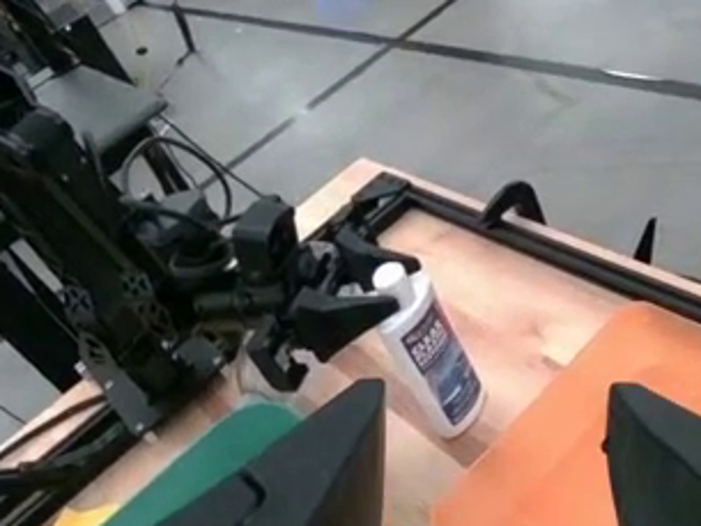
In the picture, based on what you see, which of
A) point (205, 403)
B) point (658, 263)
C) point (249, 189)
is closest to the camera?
point (205, 403)

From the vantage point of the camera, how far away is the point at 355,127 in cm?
325.9

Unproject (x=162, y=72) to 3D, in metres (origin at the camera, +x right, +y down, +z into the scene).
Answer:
(-1.171, -1.202, 4.908)

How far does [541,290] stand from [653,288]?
0.118 metres

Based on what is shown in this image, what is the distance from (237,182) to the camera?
325.4cm

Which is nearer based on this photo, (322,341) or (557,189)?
(322,341)

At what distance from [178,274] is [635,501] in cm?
57.4

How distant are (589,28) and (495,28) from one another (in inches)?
19.68

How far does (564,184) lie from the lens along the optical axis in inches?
92.10

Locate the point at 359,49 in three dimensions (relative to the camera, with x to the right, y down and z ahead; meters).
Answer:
(0.057, -1.091, 3.877)

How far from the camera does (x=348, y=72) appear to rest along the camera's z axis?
3.707 meters

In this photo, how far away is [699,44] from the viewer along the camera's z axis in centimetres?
259.9

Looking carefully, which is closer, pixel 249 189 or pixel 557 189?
pixel 557 189

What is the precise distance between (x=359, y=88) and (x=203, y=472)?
10.035 ft

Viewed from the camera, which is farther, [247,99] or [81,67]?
[247,99]

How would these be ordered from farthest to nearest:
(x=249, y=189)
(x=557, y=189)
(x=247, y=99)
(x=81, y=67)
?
1. (x=247, y=99)
2. (x=249, y=189)
3. (x=557, y=189)
4. (x=81, y=67)

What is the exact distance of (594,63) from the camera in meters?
2.815

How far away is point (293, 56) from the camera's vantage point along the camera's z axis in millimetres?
4190

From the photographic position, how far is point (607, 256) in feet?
2.415

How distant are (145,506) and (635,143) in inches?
83.51

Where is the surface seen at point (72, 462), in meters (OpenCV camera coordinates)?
(-0.295, 0.214, 0.830)

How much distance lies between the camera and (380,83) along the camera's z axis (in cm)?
346.7

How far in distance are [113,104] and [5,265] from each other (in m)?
0.322
